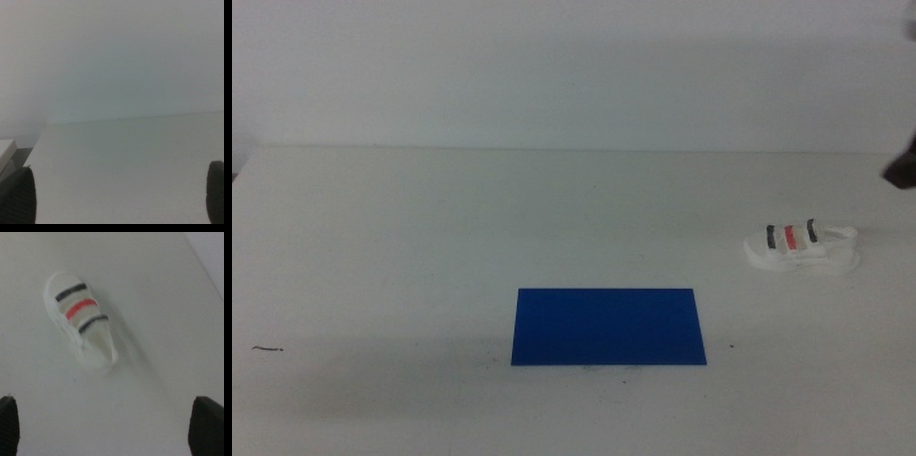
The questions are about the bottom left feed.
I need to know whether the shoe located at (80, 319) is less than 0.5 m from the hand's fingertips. yes
